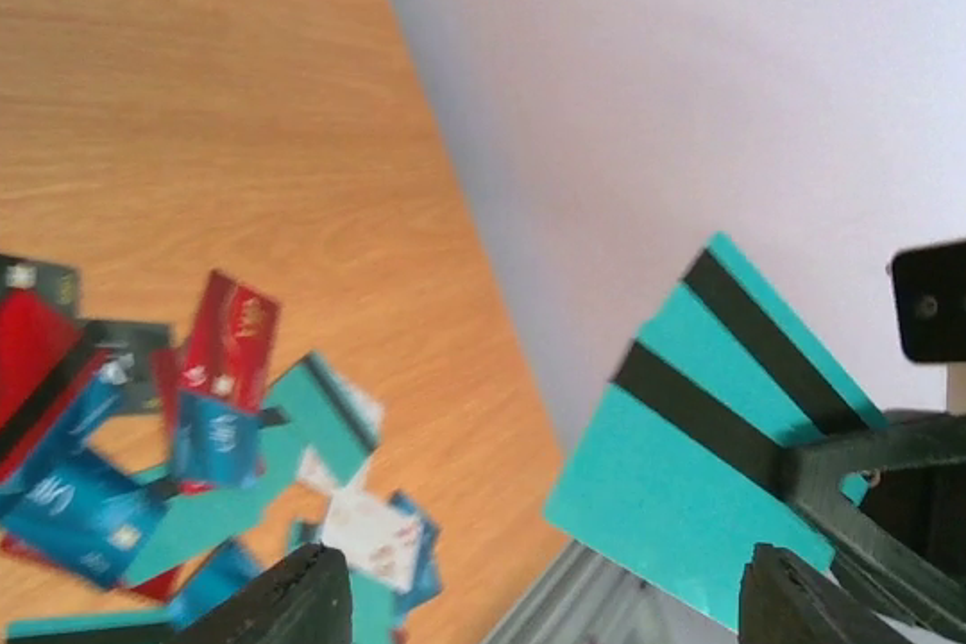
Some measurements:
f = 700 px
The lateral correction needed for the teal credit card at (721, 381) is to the right.
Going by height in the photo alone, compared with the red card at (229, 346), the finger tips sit lower.
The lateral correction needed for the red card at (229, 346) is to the left.
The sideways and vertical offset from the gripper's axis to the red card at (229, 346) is 20.1 cm left and 12.5 cm down.
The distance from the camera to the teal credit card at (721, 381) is 17.9 cm.
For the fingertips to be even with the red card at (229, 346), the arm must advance 31.8 cm.
